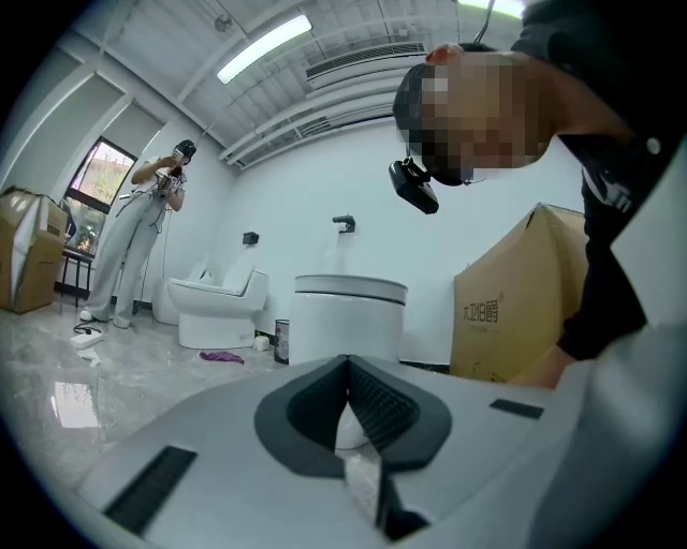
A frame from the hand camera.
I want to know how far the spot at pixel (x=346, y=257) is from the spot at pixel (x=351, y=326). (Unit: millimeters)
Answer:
I'd say 946 mm.
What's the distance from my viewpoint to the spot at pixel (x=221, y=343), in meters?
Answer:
Roughly 0.937 m from the viewpoint.
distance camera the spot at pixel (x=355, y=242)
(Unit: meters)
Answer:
Approximately 1.237 m.
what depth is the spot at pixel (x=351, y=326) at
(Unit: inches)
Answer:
Estimated at 12.7 in.
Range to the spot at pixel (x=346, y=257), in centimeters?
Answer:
I'd estimate 123.6 cm.
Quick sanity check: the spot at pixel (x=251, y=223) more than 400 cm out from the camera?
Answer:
No
